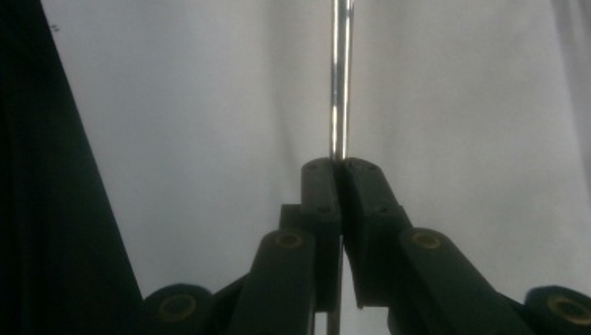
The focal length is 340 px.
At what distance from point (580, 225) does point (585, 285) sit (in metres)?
0.03

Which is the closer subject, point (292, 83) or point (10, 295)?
point (292, 83)

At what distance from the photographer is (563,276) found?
0.531 ft

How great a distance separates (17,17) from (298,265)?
16.4 cm

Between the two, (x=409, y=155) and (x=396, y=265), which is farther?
(x=409, y=155)

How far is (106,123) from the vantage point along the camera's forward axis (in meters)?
0.15

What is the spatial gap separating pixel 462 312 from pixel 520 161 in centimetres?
13.6

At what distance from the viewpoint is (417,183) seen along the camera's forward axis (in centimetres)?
15.5

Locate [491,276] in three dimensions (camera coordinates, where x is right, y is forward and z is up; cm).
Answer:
(9.5, 16.0, -5.3)

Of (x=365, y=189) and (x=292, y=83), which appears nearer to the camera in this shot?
(x=365, y=189)

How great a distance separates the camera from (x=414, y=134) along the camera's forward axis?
153 mm

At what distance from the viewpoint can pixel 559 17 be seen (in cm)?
15.1

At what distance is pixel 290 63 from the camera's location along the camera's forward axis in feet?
0.48

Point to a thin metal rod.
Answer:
[337, 69]

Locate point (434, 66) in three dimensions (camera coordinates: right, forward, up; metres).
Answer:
(0.063, 0.151, 0.046)

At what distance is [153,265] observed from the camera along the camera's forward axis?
0.15 metres

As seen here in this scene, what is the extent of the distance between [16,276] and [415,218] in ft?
0.69

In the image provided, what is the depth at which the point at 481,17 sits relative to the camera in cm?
14.9
